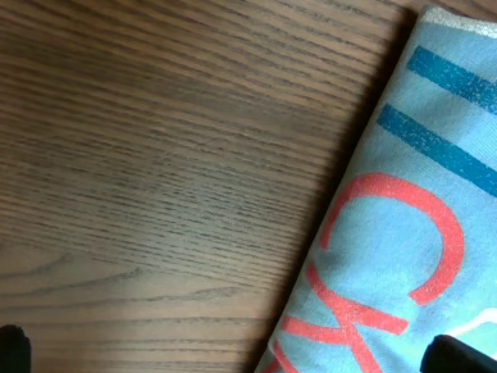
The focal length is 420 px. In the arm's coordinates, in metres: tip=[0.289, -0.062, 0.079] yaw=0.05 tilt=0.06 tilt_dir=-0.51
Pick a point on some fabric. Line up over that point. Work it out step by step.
Fabric: pixel (491, 177)
Where the gripper would land: (217, 184)
Offset right in the image ~ 0.090 m
Offset up in the image ~ 0.020 m
Image right, in the arm's axes = (cos(yaw), sin(yaw)) = (cos(0.05), sin(0.05)) = (0.999, 0.050)
Image up, in the arm's axes = (-sin(yaw), cos(yaw)) = (-0.050, 0.999)
Move = offset right * image right + offset up * image up = 0.090 * (0.999, 0.050) + 0.020 * (-0.050, 0.999) = (0.089, 0.024) m
Target = tip + move = (0.289, -0.062) + (0.089, 0.024) = (0.378, -0.038) m
Length of the move = sqrt(0.089**2 + 0.024**2) = 0.092 m
Lined up already (within 0.02 m)? 0.092 >= 0.02, so no
